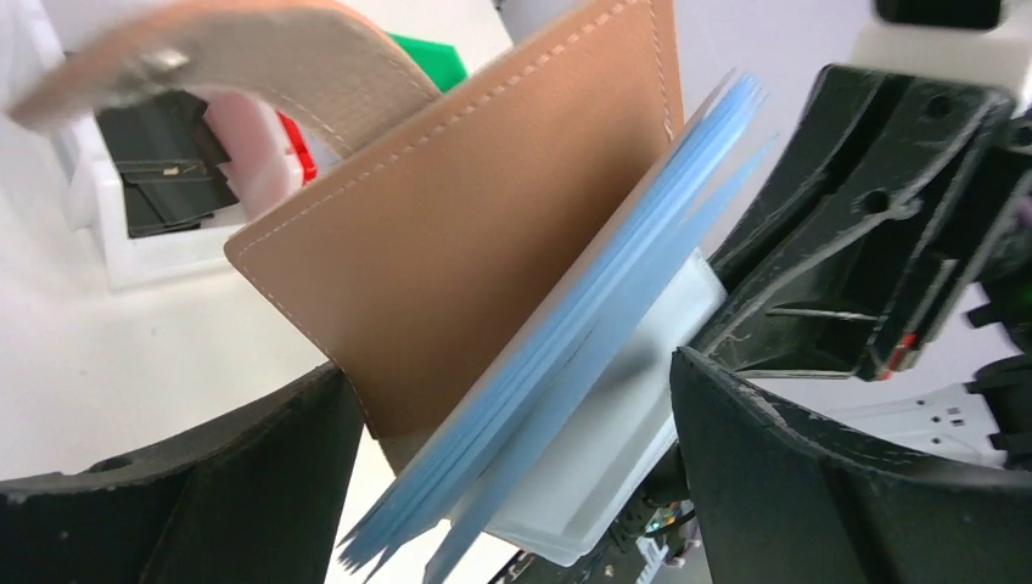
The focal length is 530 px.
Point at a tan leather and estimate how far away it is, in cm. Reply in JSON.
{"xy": [407, 260], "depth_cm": 11.0}
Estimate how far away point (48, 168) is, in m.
0.33
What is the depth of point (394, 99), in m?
0.10
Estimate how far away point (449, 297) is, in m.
0.12
